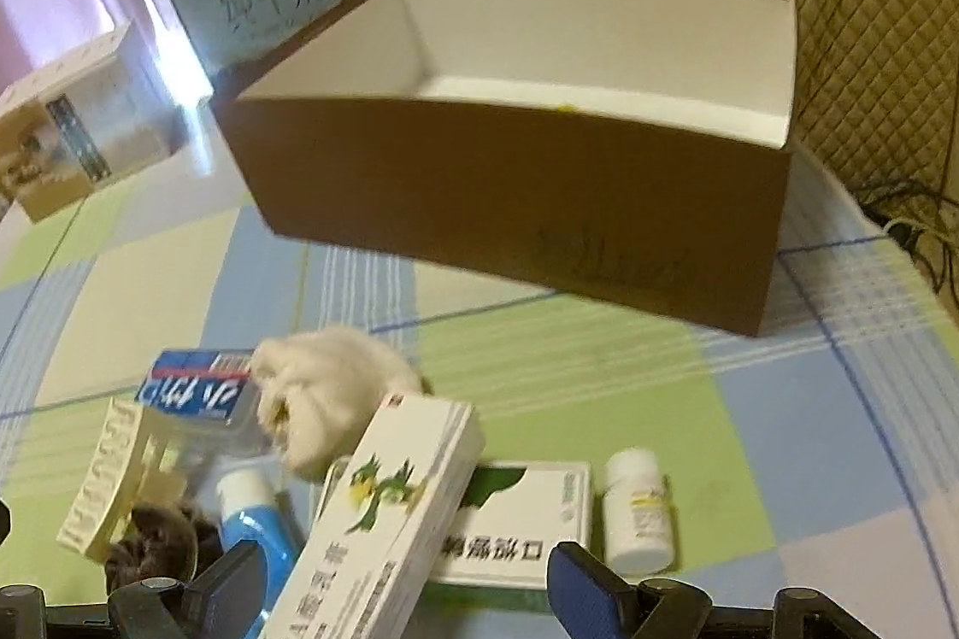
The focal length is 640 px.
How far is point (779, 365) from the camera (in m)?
0.287
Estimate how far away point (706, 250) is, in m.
0.273
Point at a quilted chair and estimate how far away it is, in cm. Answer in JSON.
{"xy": [870, 23], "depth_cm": 52.5}
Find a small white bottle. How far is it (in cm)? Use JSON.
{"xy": [637, 509], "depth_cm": 23.7}
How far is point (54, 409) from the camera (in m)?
0.410
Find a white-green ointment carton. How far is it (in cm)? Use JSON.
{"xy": [373, 562], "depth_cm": 22.0}
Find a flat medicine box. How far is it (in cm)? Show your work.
Location: (514, 527)
Endpoints: (504, 608), (513, 461)
Apparent span = √((513 - 504)² + (608 - 461)²) = 147 px
Real span ≈ 6.0 cm
Depth = focal length × real span / apparent span = 640 × 6.0 / 147 = 26.1 cm
